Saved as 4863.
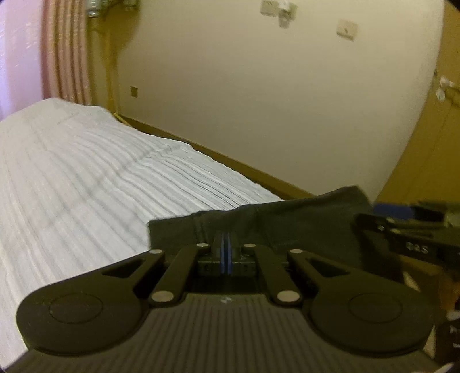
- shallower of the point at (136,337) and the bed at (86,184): The point at (136,337)
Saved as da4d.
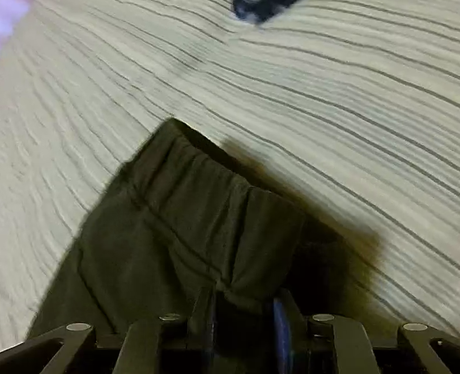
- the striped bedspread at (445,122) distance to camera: 0.178 metres
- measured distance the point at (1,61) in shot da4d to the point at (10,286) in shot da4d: 0.831 metres
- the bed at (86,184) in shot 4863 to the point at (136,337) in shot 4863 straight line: 0.387 metres
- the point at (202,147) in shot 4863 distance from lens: 1.416 metres
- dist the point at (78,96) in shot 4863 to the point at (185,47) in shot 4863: 0.819 metres
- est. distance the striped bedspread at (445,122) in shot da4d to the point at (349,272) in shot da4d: 0.083 metres
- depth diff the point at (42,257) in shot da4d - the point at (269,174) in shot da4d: 0.197 metres
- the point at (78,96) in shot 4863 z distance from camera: 1.158 metres
